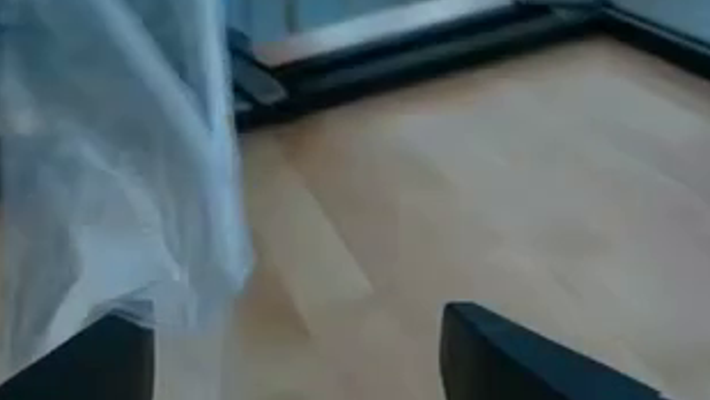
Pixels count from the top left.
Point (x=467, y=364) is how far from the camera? 9.8 cm.
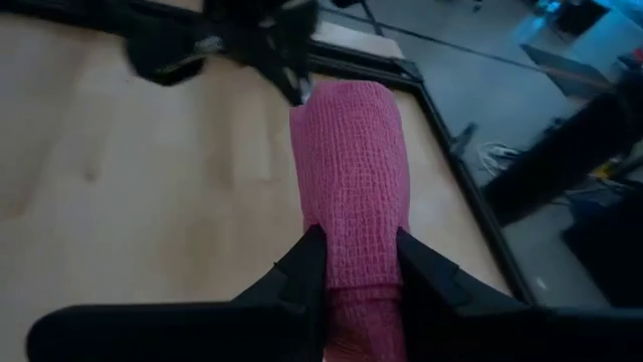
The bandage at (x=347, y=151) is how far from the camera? 10.8 cm.
